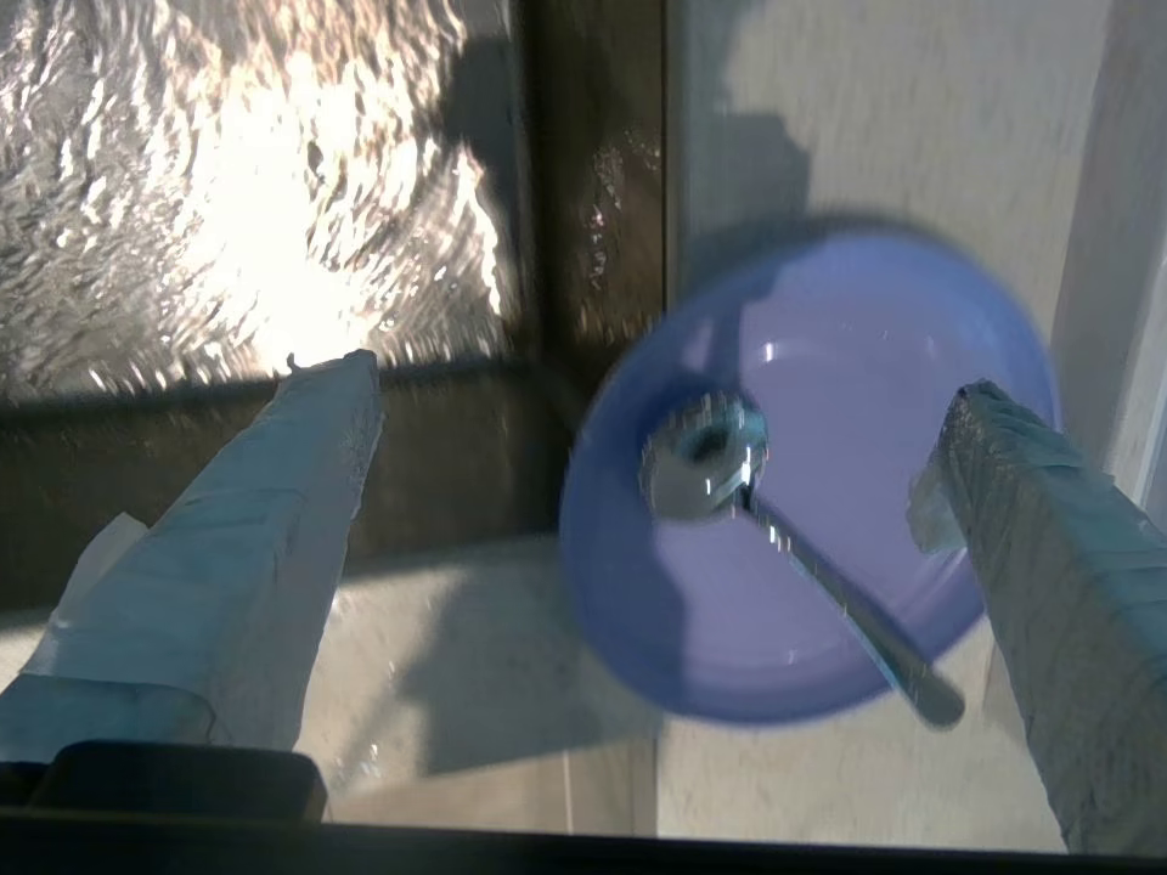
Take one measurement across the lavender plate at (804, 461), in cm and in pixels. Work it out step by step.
Actual size ≈ 19.9 cm
Edges: (702, 716), (897, 234)
Size in pixels = sqrt((897 - 702)^2 + (716 - 234)^2) = 520 px
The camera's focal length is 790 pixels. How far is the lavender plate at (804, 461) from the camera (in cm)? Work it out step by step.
Distance = focal length * actual size / size in pixels = 790 * 19.9 / 520 = 30.2 cm
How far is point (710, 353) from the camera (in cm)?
28.8
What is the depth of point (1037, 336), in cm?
28.8
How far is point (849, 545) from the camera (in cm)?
33.1
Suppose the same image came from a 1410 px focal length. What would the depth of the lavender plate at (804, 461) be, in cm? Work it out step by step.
Distance = focal length * actual size / size in pixels = 1410 * 19.9 / 520 = 54.0 cm
